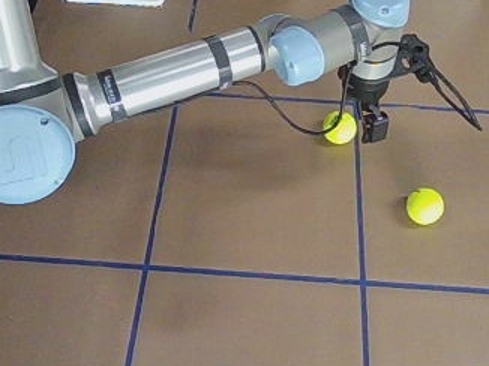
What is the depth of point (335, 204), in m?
1.094
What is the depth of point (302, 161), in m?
1.150
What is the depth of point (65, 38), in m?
1.348
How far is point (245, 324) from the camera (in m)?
0.962
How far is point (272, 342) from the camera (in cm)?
94.9
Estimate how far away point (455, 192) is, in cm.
111.2
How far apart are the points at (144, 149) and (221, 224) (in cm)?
23.7
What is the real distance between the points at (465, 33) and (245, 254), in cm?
77.5
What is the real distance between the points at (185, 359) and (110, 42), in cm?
75.0
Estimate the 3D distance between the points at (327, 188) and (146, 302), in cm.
41.0
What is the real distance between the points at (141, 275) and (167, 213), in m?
0.128
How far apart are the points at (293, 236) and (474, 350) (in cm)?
36.2
